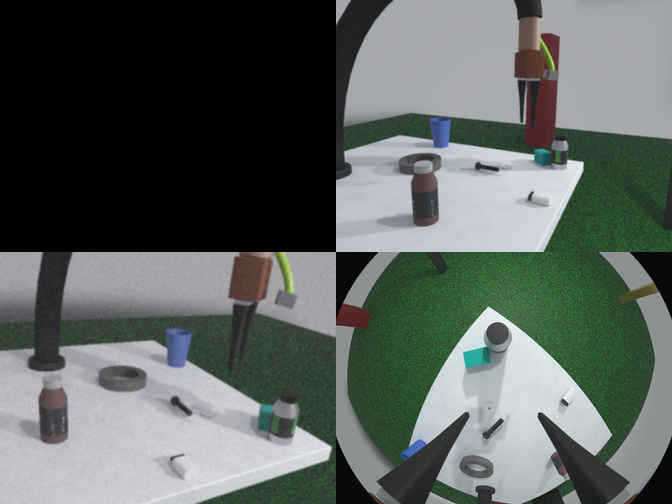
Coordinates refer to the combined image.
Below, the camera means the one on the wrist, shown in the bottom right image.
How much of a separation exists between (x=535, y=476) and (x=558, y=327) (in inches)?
51.62

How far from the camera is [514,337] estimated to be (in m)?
0.227

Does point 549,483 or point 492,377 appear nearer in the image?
point 492,377

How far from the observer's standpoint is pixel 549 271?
2.990ft

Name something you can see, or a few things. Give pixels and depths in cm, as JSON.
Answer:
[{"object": "block", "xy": [476, 357], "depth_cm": 19.6}, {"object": "gear", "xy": [490, 405], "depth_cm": 24.1}, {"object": "bolt", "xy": [492, 429], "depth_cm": 24.3}, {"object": "bottle", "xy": [497, 337], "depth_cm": 13.8}, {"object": "cup", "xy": [413, 449], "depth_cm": 20.4}, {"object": "plug", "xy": [569, 396], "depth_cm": 23.7}]

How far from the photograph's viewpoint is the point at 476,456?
0.877 ft

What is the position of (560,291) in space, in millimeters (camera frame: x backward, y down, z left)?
(-972, -1098, -717)

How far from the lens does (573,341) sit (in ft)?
3.544

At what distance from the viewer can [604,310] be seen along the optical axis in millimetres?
1009

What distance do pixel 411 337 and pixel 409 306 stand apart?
0.527m

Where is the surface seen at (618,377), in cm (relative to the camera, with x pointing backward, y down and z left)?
(-119.6, -0.5, -204.7)

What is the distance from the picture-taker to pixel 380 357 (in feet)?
3.230

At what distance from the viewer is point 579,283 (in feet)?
3.080

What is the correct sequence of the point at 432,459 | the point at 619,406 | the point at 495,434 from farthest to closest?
1. the point at 619,406
2. the point at 495,434
3. the point at 432,459

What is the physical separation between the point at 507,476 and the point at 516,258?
6.907ft

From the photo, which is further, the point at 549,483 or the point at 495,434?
the point at 549,483

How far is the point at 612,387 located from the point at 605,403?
0.317 meters

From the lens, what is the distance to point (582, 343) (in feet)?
3.570
